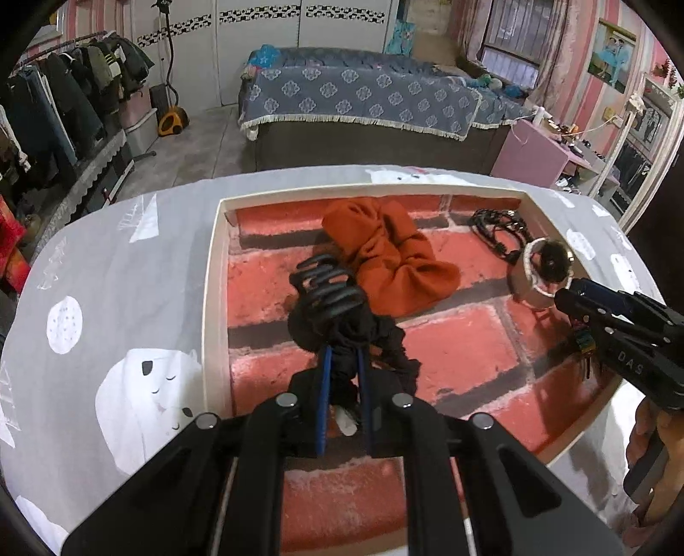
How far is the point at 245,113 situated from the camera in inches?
38.71

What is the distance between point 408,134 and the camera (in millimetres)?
1301

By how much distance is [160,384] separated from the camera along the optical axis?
12.7cm

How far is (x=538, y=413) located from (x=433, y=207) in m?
0.21

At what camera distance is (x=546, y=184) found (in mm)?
1236

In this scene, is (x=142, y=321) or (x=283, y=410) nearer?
(x=283, y=410)

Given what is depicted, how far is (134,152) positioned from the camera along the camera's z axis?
164.9 centimetres

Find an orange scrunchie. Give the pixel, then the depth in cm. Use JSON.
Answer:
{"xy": [384, 256], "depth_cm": 16.6}

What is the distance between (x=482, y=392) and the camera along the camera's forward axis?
0.15 meters

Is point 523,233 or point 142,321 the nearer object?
point 142,321

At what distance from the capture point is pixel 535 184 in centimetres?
132.7

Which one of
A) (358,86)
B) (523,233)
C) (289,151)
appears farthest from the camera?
(289,151)

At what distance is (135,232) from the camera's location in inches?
7.75

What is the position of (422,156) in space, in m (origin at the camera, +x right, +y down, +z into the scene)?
(0.494, -0.771, 1.452)

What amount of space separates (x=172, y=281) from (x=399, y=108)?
141.4 cm

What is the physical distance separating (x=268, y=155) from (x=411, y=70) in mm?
2089

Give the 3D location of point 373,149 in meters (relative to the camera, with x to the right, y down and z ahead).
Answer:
(0.178, -0.742, 1.353)

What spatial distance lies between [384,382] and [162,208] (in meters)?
0.27

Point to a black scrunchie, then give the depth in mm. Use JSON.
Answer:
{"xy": [372, 337], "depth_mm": 123}
